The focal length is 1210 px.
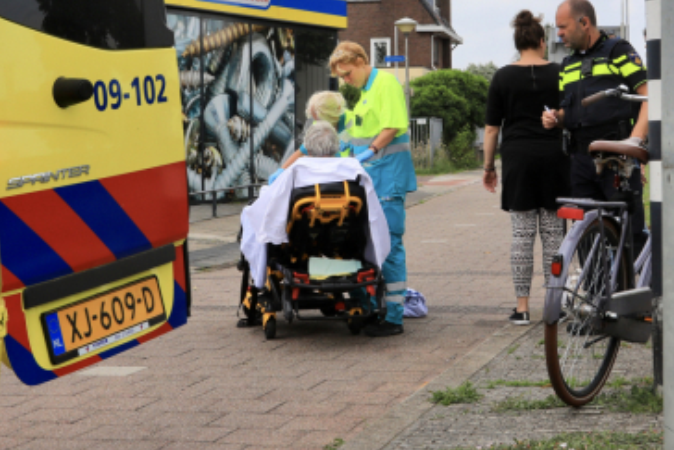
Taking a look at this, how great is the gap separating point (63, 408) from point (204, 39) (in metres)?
12.5

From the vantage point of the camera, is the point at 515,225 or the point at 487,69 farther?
the point at 487,69

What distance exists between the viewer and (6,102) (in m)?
3.14

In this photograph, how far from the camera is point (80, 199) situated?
345 cm

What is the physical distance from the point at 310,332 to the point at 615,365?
7.59 feet

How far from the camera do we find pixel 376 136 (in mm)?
7950

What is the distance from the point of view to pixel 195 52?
1771 cm

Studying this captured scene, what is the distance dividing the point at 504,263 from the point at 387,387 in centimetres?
613

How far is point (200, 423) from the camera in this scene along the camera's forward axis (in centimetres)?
553

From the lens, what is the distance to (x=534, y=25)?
25.8 feet

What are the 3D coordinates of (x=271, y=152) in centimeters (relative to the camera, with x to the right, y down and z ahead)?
(-110, -121, 2020)

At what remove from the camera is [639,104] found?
6.49 meters

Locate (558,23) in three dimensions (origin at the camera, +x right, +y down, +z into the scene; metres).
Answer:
(1.25, -1.14, 6.77)

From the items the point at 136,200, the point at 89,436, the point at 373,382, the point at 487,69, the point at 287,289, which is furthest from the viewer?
the point at 487,69

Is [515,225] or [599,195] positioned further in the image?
[515,225]

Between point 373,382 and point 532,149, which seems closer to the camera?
point 373,382

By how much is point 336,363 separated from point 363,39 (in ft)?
156

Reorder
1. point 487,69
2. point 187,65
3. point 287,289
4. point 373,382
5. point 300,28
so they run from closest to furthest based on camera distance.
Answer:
point 373,382, point 287,289, point 187,65, point 300,28, point 487,69

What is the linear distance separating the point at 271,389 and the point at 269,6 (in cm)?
1428

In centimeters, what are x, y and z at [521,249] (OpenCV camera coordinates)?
(122, 15, 809)

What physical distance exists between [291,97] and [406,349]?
45.6ft

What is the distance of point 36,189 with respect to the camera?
10.6 ft

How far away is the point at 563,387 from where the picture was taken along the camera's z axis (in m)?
5.42
